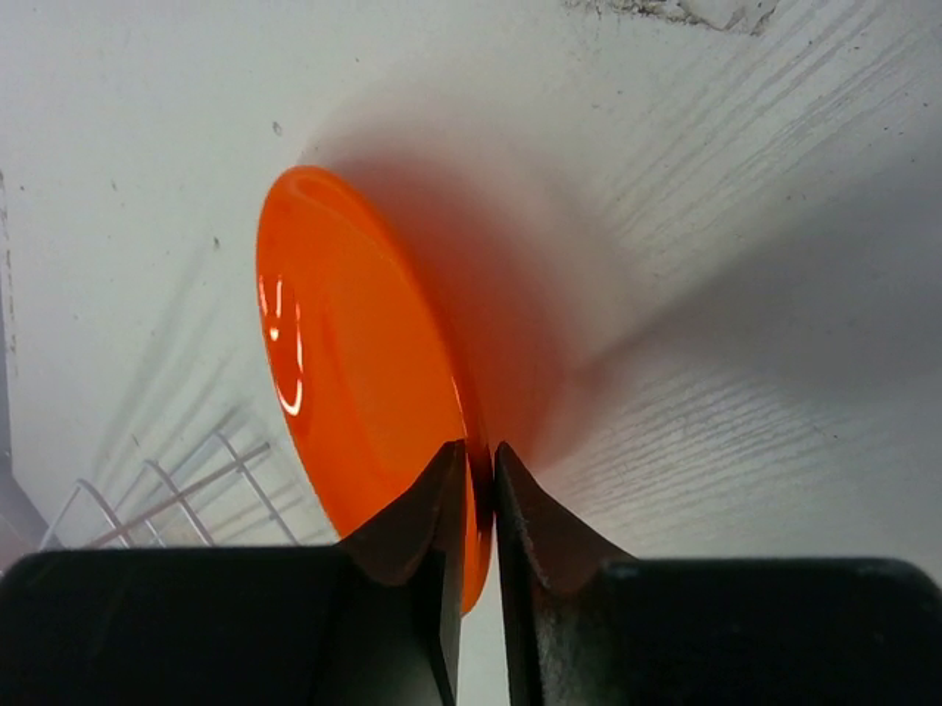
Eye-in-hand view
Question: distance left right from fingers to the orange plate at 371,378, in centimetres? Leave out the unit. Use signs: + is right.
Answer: -3.7

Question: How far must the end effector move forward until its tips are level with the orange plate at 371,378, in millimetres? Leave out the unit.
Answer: 43

